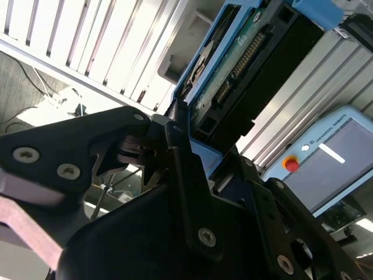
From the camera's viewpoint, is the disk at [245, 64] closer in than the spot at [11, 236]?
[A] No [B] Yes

[A] No

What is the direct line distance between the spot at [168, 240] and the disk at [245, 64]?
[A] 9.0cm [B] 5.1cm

[A] 9.0cm

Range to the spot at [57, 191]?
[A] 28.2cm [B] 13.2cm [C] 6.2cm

[C] 6.2cm

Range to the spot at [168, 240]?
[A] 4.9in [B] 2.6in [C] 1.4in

[B] 2.6in

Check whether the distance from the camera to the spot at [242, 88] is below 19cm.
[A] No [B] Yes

[B] Yes

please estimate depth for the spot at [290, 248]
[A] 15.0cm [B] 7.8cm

[B] 7.8cm

